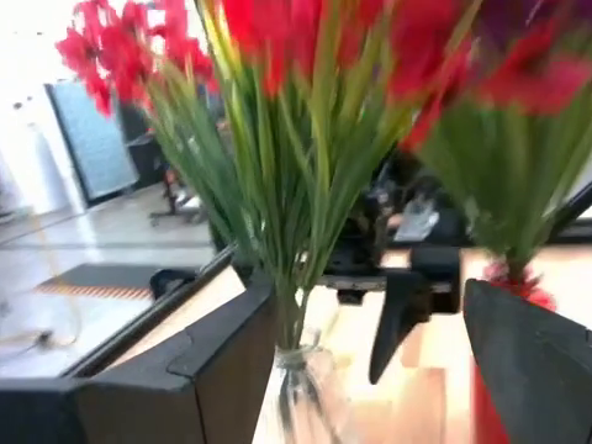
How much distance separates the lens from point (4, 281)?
11.361 feet

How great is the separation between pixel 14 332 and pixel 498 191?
306.8 centimetres

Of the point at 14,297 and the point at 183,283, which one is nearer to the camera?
the point at 183,283

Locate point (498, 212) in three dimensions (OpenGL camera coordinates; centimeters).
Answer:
(11.1, 0.5, -20.8)

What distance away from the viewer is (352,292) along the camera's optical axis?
318 millimetres

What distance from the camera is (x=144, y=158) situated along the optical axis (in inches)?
224.87

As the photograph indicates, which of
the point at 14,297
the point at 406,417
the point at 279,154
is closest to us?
the point at 279,154

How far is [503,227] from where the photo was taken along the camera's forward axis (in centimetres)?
21.2

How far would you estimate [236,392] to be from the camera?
0.245 ft

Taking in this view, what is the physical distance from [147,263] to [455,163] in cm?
338.4

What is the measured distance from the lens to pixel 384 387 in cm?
34.1

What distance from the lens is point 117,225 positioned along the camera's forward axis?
4.661m

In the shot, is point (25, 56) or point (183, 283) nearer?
point (183, 283)

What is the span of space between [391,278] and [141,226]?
451.0cm

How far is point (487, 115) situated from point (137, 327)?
46.6 cm

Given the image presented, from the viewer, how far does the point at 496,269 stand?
0.758 feet

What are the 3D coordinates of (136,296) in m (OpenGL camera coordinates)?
(-1.056, -0.499, -2.771)

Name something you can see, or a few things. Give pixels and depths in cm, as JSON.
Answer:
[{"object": "red blossoms", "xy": [284, 37], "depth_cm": 12.8}]
